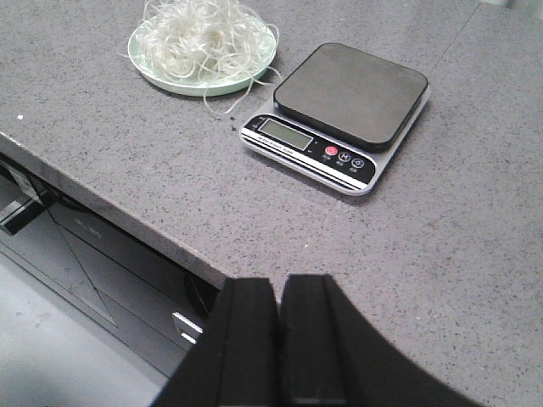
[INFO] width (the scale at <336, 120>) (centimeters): 14.2
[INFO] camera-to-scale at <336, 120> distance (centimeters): 42.4
